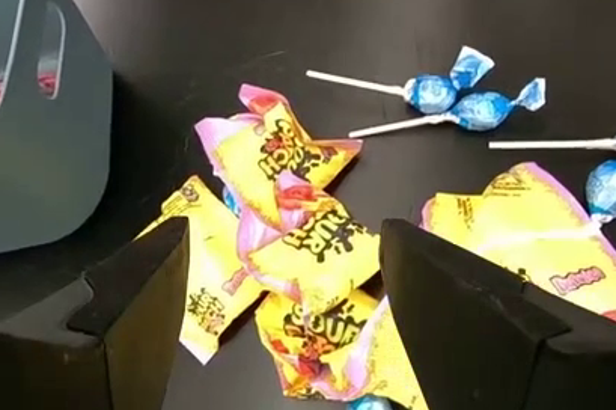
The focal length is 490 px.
> Seen from the camera, does reaching the white stick at column 395, row 91 from its right put the hand between the yellow packet at column 217, row 299 and the white stick at column 395, row 91?
no
> Which way, left or right in the camera's view, would the yellow packet at column 217, row 299 move if kicked on the side turned away from the white stick at column 395, row 91?
right
